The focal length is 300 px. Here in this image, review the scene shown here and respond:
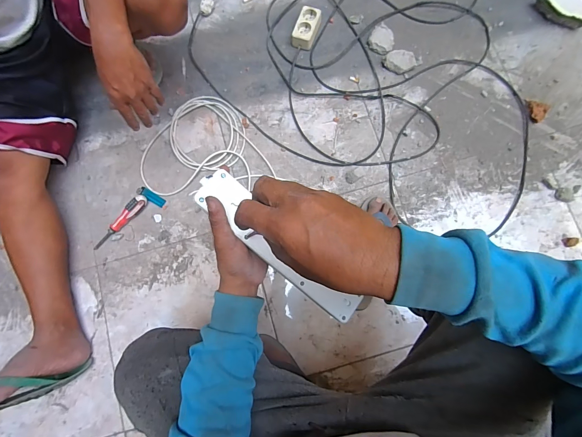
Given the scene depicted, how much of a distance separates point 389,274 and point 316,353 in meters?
0.586

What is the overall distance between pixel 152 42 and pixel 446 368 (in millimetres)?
1031

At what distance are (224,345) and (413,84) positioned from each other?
0.821 meters

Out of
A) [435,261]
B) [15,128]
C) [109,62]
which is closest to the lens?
[435,261]

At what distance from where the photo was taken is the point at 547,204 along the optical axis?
2.551ft

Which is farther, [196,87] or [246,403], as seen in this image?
[196,87]

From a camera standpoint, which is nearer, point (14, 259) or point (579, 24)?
point (14, 259)

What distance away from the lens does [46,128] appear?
28.17 inches

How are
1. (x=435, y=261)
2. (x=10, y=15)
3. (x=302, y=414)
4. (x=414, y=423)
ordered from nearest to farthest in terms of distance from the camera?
(x=435, y=261)
(x=414, y=423)
(x=302, y=414)
(x=10, y=15)

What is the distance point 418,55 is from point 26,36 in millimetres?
934

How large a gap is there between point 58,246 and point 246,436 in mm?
653

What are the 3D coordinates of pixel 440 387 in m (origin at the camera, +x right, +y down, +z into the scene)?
(0.173, 0.195, 0.353)

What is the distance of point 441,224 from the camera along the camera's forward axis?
0.770 meters

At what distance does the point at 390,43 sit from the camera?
0.844m

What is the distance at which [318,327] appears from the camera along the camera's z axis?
73.8cm

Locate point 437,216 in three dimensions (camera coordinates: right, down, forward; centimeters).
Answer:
(37.3, -0.5, 77.6)

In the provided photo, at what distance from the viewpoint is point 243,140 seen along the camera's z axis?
82.6 cm

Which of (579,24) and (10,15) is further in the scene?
(579,24)

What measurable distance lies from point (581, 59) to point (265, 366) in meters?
1.149

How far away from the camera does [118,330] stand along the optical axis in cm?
75.0

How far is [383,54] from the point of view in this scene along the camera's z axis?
84.6 centimetres

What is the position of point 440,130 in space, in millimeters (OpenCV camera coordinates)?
(399, -235, 815)

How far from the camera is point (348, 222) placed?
0.760 ft
